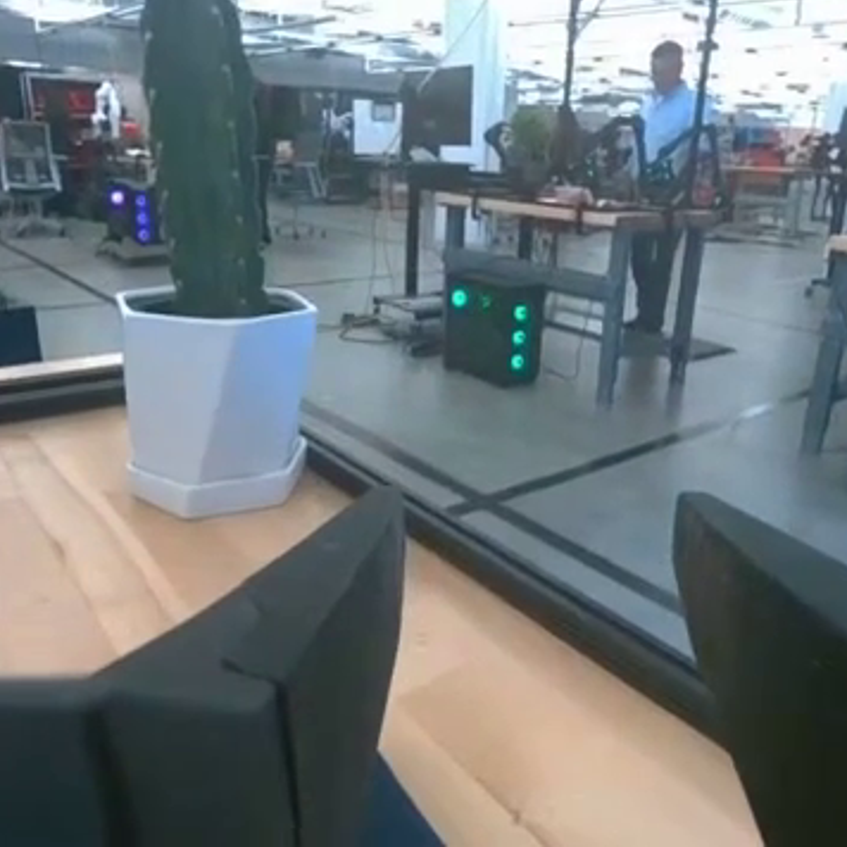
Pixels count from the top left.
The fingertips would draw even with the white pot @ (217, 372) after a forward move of 15.1 inches.
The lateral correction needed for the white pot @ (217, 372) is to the left.
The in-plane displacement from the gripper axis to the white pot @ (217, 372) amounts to 6.7 inches left and 3.7 inches down.
